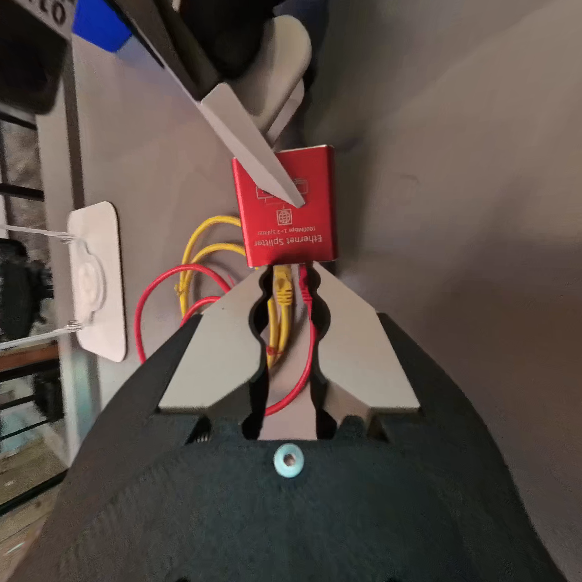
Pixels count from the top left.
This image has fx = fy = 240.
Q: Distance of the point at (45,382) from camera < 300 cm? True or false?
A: true
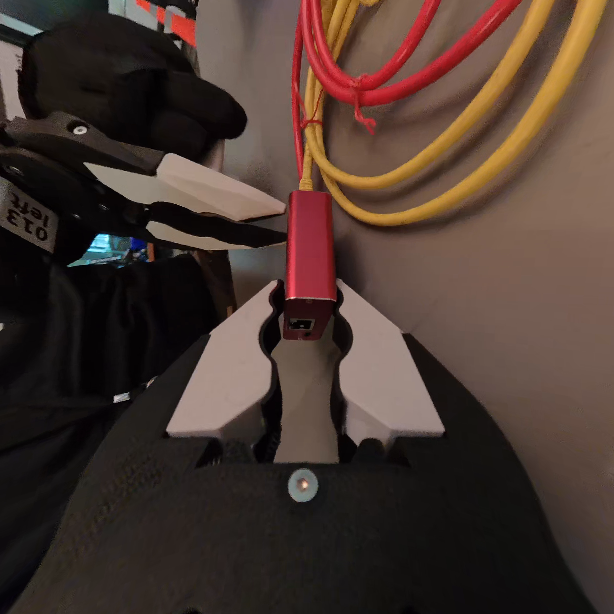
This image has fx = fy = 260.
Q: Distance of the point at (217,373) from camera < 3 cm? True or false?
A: false
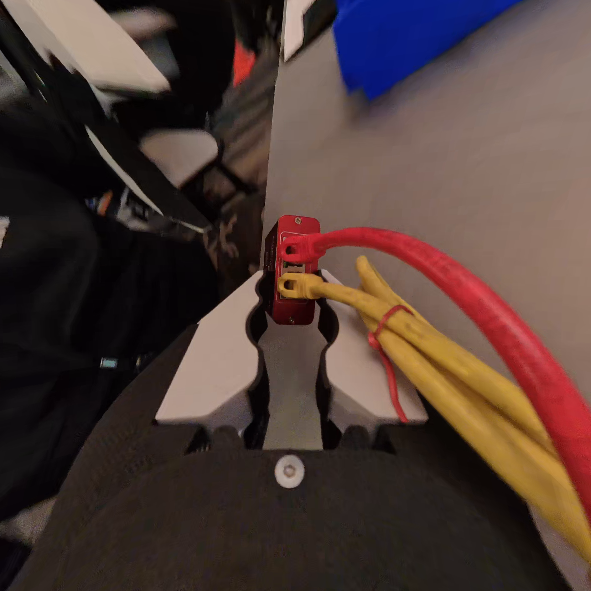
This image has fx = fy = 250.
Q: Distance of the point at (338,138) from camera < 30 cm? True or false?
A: false
